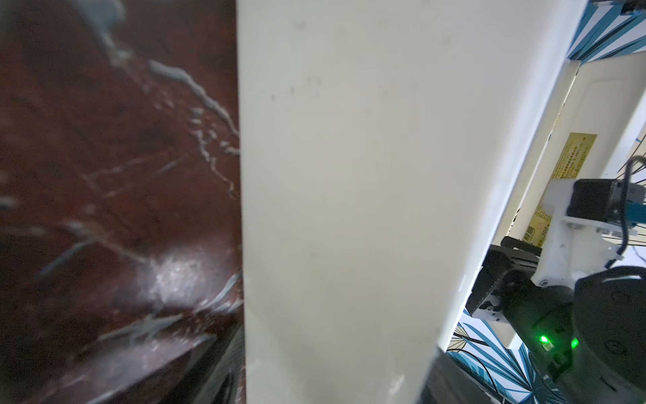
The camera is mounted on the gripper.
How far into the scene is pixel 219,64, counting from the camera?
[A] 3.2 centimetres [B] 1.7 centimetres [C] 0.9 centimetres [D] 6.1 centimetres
D
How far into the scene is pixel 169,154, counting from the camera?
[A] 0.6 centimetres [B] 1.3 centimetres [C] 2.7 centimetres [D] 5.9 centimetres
D
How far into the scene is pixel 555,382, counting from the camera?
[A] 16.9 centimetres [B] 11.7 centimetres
A
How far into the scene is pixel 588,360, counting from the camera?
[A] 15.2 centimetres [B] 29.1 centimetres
A
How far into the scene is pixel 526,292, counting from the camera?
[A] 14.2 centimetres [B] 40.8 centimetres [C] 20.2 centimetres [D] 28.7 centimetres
C
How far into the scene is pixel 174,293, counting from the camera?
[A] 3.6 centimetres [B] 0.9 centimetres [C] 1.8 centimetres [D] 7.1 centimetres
D
